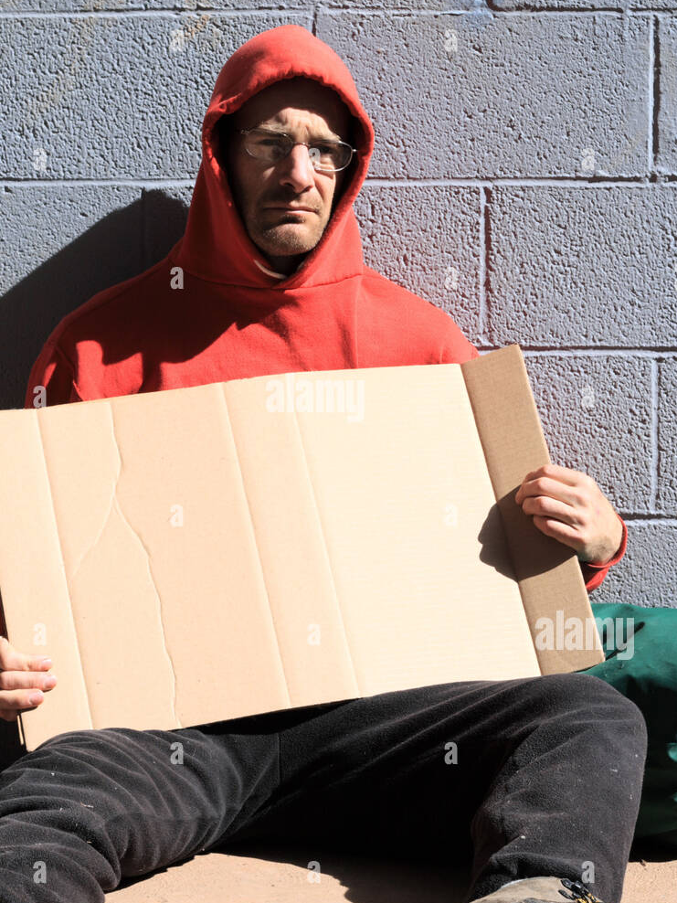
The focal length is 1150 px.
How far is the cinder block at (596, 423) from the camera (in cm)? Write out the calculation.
Edges: (622, 355), (622, 515)
True size ≈ 35.6 cm
Size in pixels = 515 - 355 = 160 px
Depth = focal length · true size / size in pixels = 1150 · 35.6 / 160 = 255.9 cm
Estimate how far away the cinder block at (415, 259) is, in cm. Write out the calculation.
Edges: (476, 187), (476, 344)
True size ≈ 34.9 cm
Size in pixels = 344 - 187 = 157 px
Depth = focal length · true size / size in pixels = 1150 · 34.9 / 157 = 255.6 cm
